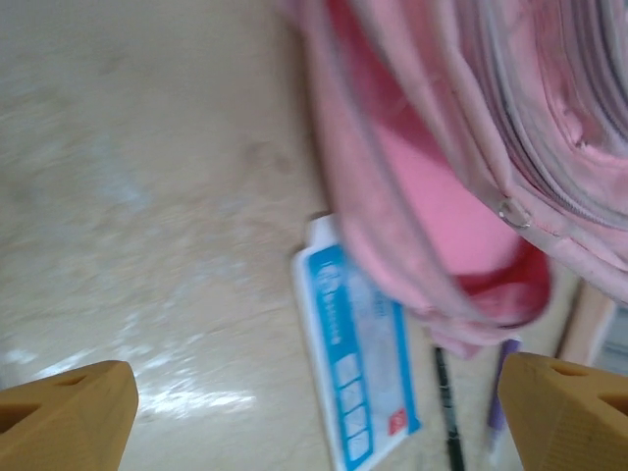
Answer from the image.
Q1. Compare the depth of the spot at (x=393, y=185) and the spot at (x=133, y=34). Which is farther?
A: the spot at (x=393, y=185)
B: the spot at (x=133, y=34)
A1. A: the spot at (x=393, y=185)

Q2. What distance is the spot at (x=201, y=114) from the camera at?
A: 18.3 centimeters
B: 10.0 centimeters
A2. A: 18.3 centimeters

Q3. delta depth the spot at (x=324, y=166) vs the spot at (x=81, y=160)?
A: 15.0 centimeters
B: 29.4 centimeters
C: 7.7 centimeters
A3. C: 7.7 centimeters

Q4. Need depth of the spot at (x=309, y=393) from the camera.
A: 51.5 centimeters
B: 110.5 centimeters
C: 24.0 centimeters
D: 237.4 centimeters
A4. C: 24.0 centimeters

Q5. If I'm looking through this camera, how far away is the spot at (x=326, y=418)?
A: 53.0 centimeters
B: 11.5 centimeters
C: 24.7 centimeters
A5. C: 24.7 centimeters

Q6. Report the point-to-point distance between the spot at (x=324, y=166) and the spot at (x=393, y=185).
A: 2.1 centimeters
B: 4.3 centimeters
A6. B: 4.3 centimeters

